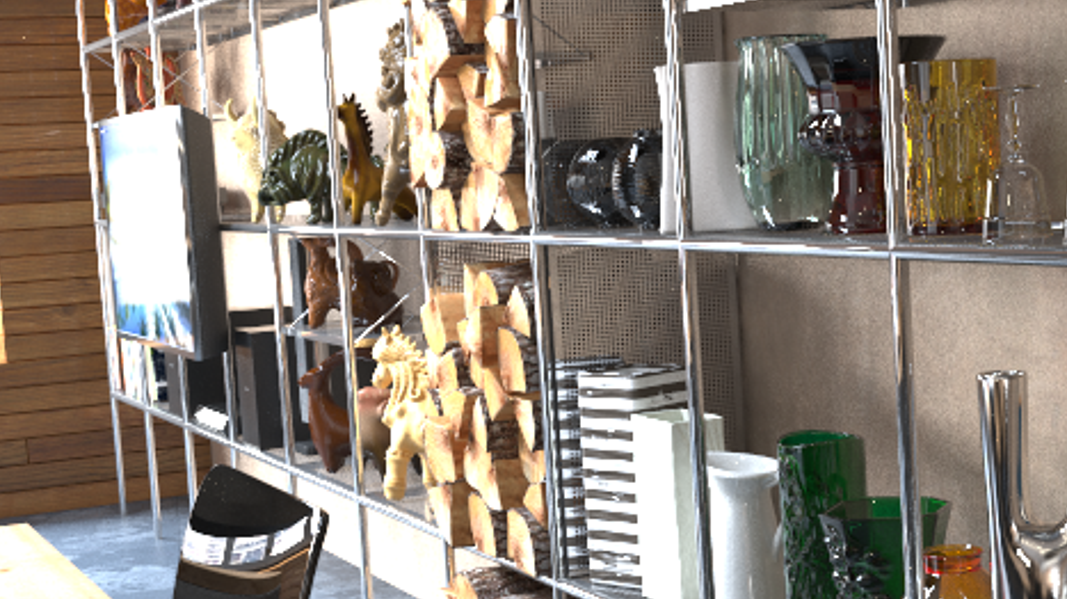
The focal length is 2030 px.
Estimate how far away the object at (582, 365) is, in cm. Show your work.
Edge pixels: (496, 334), (684, 379)
Physical span ≈ 32.9 cm
Span in pixels = √((684 − 496)² + (379 − 334)²) = 193 px
Depth = focal length × physical span ÷ span in pixels = 2030 × 32.9 ÷ 193 = 346.0 cm
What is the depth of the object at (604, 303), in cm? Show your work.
Edge pixels: (550, 300), (679, 300)
Physical span ≈ 22.1 cm
Span in pixels = 679 − 550 = 129 px
Depth = focal length × physical span ÷ span in pixels = 2030 × 22.1 ÷ 129 = 347.8 cm
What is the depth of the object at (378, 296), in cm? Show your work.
Edge pixels: (364, 258), (364, 328)
Physical span ≈ 15.7 cm
Span in pixels = 328 − 258 = 70 px
Depth = focal length × physical span ÷ span in pixels = 2030 × 15.7 ÷ 70 = 455.3 cm
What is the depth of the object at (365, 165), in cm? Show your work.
Edge pixels: (349, 97), (356, 225)
Physical span ≈ 28.3 cm
Span in pixels = √((356 − 349)² + (225 − 97)²) = 128 px
Depth = focal length × physical span ÷ span in pixels = 2030 × 28.3 ÷ 128 = 448.8 cm
